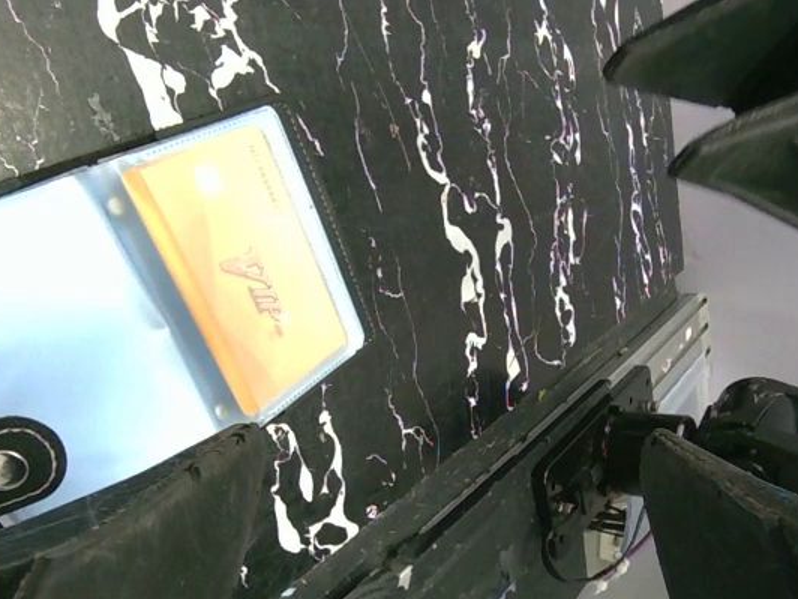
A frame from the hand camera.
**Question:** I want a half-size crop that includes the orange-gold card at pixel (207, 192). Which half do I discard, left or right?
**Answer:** right

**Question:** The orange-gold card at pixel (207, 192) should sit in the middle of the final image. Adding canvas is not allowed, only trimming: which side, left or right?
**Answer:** right

